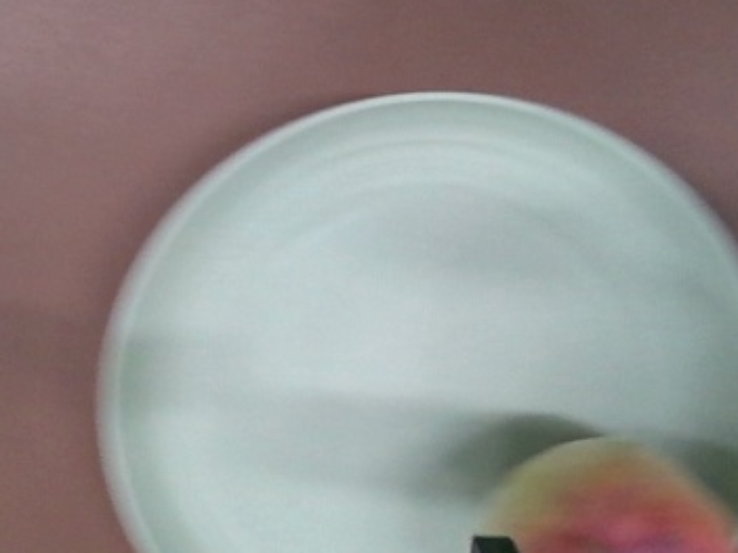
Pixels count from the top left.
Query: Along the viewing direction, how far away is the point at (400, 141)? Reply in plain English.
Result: 28.2 centimeters.
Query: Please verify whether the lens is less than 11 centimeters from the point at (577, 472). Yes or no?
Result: no
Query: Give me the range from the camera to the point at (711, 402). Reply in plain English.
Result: 29.8 centimeters or so.
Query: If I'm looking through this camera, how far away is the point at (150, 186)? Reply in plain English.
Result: Depth: 29.3 centimeters.
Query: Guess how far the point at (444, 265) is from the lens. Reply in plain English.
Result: Roughly 29.5 centimeters.
